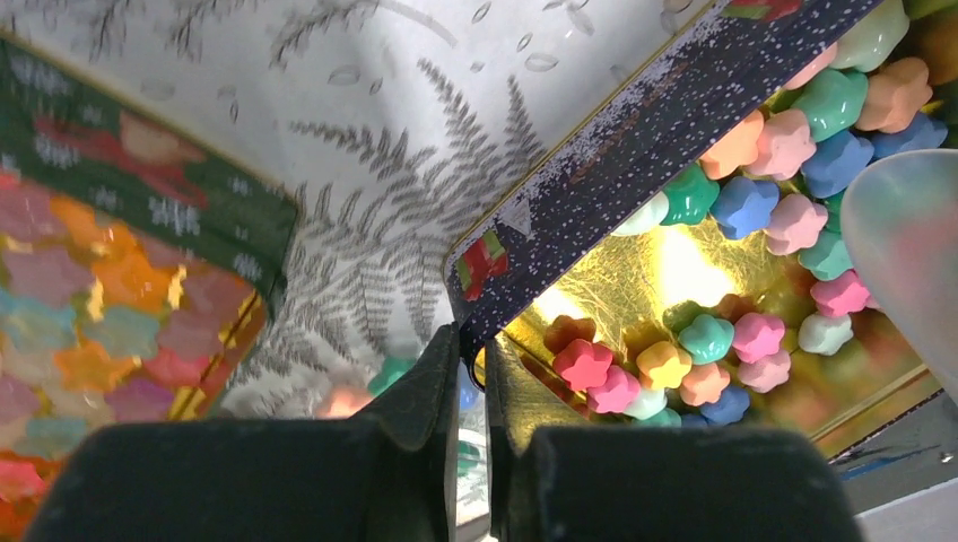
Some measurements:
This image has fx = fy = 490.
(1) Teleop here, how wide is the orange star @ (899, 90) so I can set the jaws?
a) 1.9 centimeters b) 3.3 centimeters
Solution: a) 1.9 centimeters
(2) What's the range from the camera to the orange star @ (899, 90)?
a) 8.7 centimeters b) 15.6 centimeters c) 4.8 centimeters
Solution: b) 15.6 centimeters
